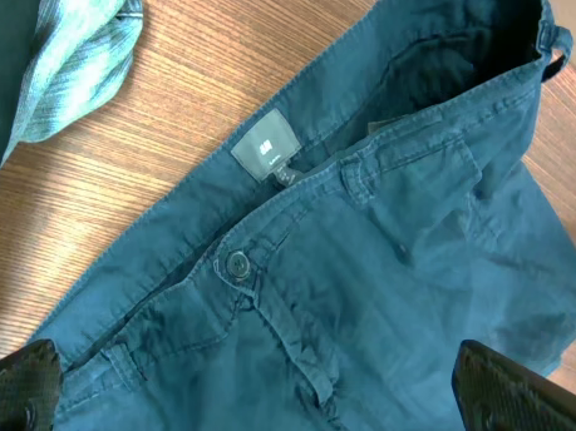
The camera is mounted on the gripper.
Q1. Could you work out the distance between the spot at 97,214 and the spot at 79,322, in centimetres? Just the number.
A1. 6.2

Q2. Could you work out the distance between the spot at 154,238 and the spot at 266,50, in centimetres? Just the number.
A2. 13.6

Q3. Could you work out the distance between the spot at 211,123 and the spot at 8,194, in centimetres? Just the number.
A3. 11.9

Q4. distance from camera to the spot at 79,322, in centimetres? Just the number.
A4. 22.3

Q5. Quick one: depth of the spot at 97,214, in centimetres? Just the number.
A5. 22.6

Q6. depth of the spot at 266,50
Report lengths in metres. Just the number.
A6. 0.257

